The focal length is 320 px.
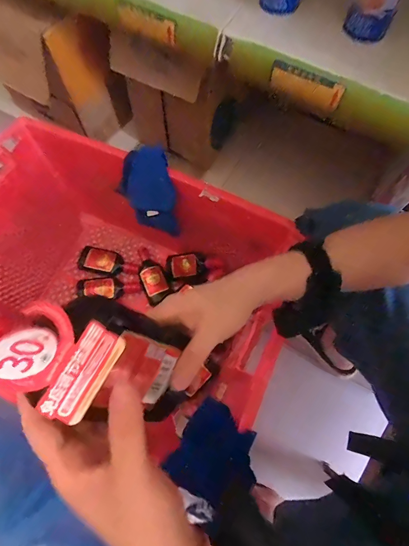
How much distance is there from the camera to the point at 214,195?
0.573 metres

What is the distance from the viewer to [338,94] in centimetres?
37.5

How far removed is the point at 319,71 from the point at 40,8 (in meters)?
0.477

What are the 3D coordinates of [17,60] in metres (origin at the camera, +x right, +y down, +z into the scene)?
(-0.355, -0.403, 0.604)

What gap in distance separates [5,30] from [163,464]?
0.777 metres

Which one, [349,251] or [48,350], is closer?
[48,350]

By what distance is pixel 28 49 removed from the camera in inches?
22.73

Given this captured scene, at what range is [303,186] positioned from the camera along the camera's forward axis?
613 millimetres

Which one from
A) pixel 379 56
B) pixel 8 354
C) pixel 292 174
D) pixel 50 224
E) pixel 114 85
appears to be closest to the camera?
pixel 8 354

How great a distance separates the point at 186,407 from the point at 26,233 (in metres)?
0.562

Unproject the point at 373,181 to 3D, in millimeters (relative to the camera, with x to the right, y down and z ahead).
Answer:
(266, -144, 500)

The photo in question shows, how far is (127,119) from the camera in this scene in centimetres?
78.9

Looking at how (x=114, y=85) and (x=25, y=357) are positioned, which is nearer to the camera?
(x=25, y=357)

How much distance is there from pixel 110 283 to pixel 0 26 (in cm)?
54.8

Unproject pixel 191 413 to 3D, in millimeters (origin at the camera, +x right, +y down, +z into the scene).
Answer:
(-18, 201, 453)

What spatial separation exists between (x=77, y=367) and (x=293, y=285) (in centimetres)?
20.3

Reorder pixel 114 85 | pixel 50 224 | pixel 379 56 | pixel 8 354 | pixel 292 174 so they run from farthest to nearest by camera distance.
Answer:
pixel 50 224
pixel 114 85
pixel 292 174
pixel 379 56
pixel 8 354

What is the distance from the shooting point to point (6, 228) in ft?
2.279

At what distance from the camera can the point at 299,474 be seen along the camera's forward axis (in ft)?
2.372

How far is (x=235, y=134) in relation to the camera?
590mm

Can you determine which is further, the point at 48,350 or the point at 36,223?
the point at 36,223

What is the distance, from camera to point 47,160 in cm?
72.8

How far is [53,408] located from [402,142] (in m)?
0.476
